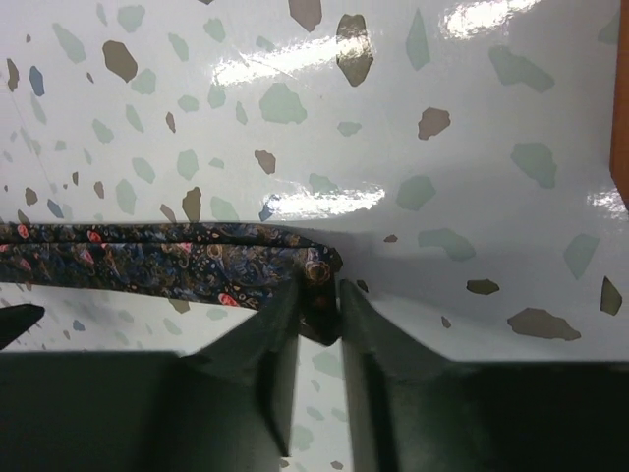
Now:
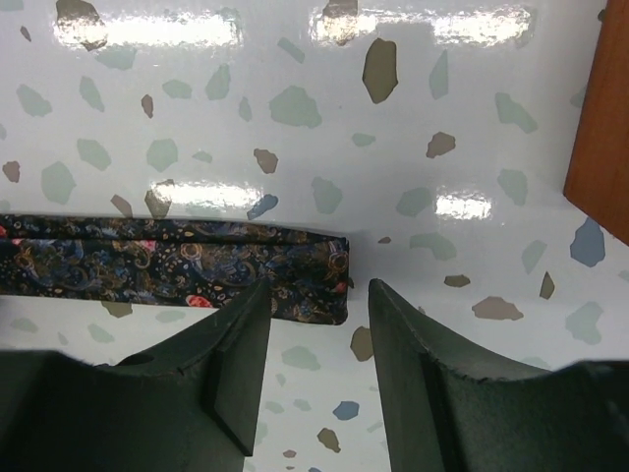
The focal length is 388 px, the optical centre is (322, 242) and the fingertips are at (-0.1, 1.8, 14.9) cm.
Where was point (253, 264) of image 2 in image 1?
[257, 265]
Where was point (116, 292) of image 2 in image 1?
[169, 289]
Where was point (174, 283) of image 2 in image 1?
[207, 282]
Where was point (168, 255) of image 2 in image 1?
[199, 255]
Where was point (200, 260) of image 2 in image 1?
[222, 260]
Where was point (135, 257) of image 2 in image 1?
[178, 258]
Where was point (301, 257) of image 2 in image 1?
[288, 261]
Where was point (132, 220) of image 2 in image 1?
[174, 225]
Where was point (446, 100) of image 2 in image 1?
[430, 69]
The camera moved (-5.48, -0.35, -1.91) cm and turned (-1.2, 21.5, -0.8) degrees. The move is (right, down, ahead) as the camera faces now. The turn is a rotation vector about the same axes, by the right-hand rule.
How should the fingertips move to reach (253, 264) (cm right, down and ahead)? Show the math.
Match in image 1: (257, 265)
Lens distortion: small
Without the rotation = (257, 265) rotated by (1.2, -21.5, 0.8) degrees = (89, 257)
Shift in x = 89 - 253 = -164 px
Pixels from centre = 89 - 322 = -233 px
Depth = (focal length * move right - pixels from centre * move ahead) / shift = (388 * (-5.48) - (-233) * (-1.91)) / (-164) = (-2126.24 - 445.03) / (-164) = -2571.27 / (-164) = 15.7 cm
Right of the camera = (x - centre x) * depth / focal length = (253 - 322) * 15.7 / 388 = -2.8 cm
Down from the camera = (y - centre y) * depth / focal length = (264 - 242) * 15.7 / 388 = 0.9 cm
From the fingertips = (right, down, depth) - fingertips = (-2.8, 0.9, 15.7) - (-0.1, 1.8, 14.9) = (-2.7, -0.9, 0.8) cm
Between the fingers? maybe
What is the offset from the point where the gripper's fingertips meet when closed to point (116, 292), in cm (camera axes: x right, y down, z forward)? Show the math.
Match in image 1: (169, 289)
Lens distortion: small
Without the rotation = (169, 289) rotated by (1.2, -21.5, 0.8) degrees = (-40, 288)
Shift in x = -40 - 116 = -156 px
Pixels from centre = -40 - 322 = -362 px
Depth = (focal length * move right - pixels from centre * move ahead) / shift = (388 * (-5.48) - (-362) * (-1.91)) / (-156) = (-2126.24 - 691.42) / (-156) = -2817.66 / (-156) = 18.1 cm
Right of the camera = (x - centre x) * depth / focal length = (116 - 322) * 18.1 / 388 = -9.6 cm
Down from the camera = (y - centre y) * depth / focal length = (292 - 242) * 18.1 / 388 = 2.3 cm
From the fingertips = (right, down, depth) - fingertips = (-9.6, 2.3, 18.1) - (-0.1, 1.8, 14.9) = (-9.5, 0.5, 3.2) cm
Between the fingers? no
